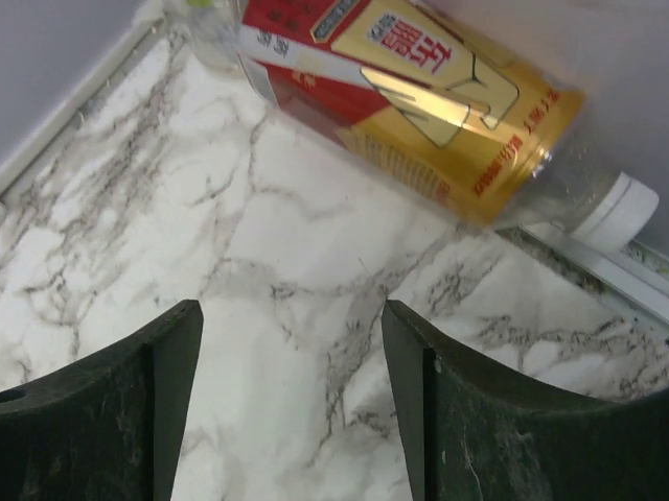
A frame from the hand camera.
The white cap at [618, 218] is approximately 0.6 inches in width.
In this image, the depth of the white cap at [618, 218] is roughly 6.5 inches.
